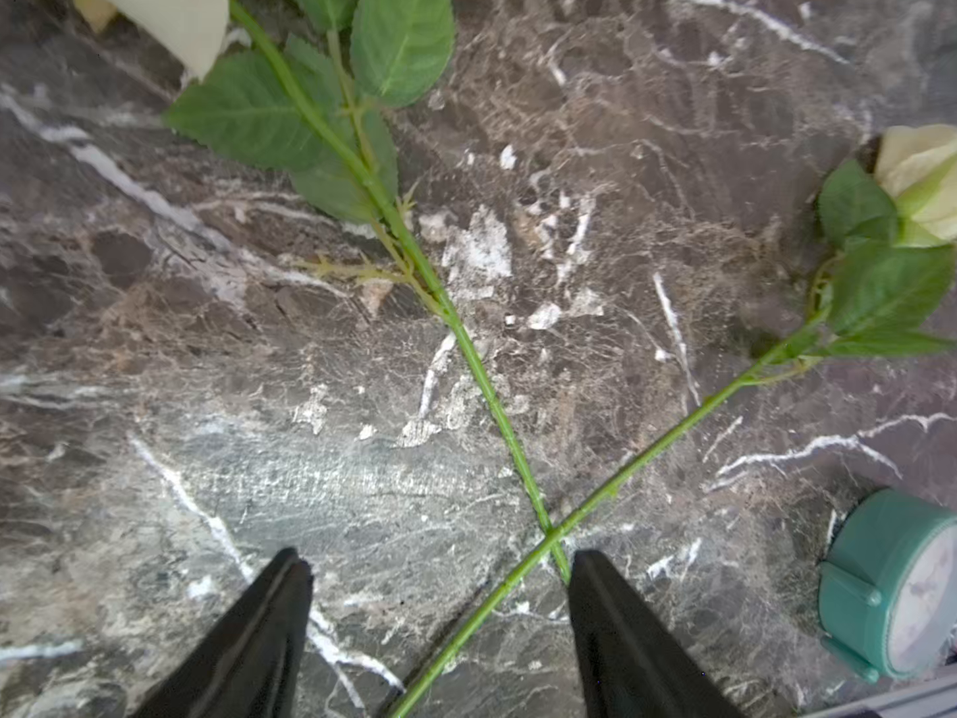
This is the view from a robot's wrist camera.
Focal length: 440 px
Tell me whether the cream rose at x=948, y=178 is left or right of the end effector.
I'm going with right.
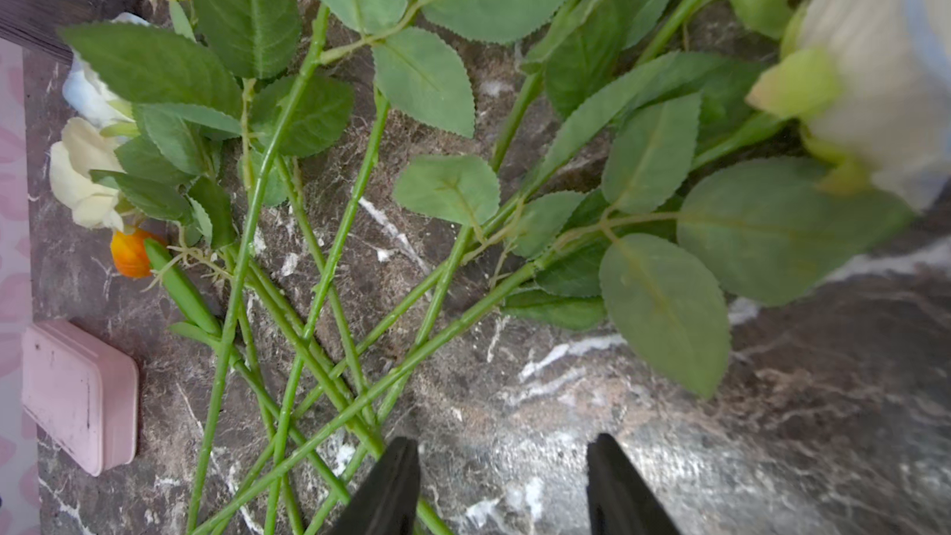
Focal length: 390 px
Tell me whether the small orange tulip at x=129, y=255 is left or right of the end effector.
I'm going with left.
